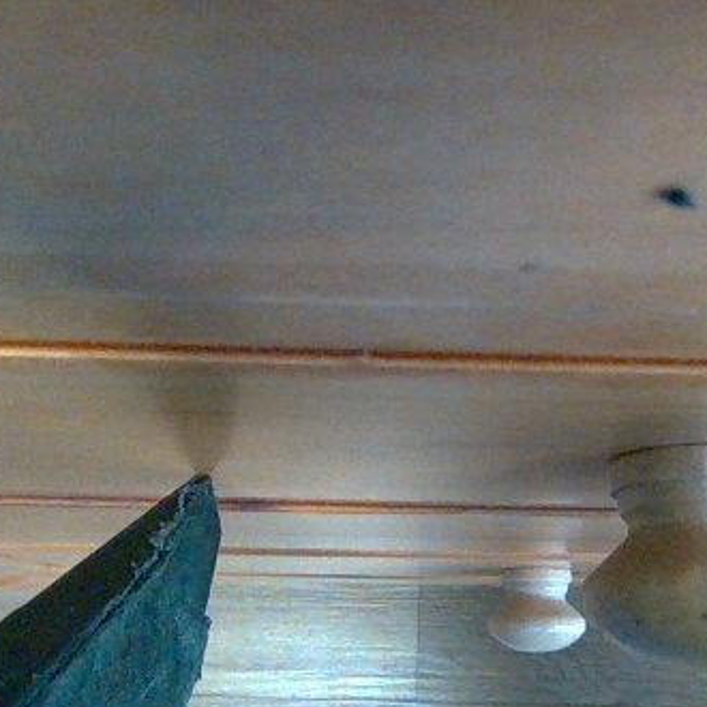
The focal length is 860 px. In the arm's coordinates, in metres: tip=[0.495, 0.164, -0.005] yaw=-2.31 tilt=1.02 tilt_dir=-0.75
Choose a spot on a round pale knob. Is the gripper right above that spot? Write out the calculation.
Round pale knob: pixel (703, 581)
Going straight down, the gripper lands at: (550, 493)
Gap right in the image ≈ 0.012 m
Gap up in the image ≈ -0.013 m
Image right, in the arm's axes = (cos(yaw), sin(yaw)) = (cos(-2.31), sin(-2.31)) = (-0.674, -0.739)
Image up, in the arm's axes = (-sin(yaw), cos(yaw)) = (0.739, -0.674)
Move = gap right * image right + gap up * image up = 0.012 * (-0.674, -0.739) + (-0.013) * (0.739, -0.674) = (-0.018, 0.000) m
Goal = tip + move = (0.495, 0.164) + (-0.018, 0.000) = (0.477, 0.164) m
Distance to move = sqrt((-0.018)^2 + 0.000^2) = 0.018 m
Lined up (within 0.02 m)? 0.018 < 0.02, so yes
